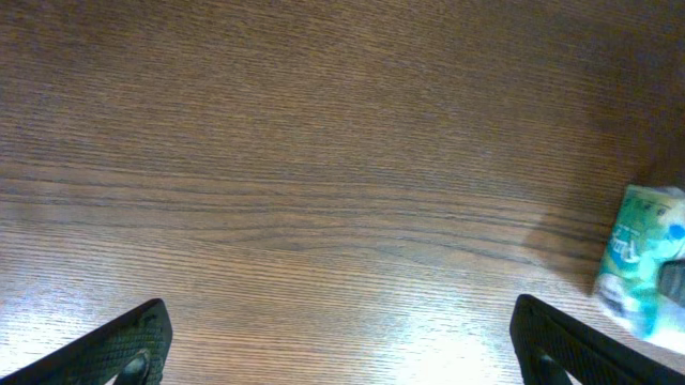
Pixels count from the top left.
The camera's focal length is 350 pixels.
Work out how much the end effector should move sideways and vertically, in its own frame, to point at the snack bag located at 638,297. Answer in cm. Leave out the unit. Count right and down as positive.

(16.7, 6.6)

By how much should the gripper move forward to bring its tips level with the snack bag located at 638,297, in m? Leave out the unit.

0.078

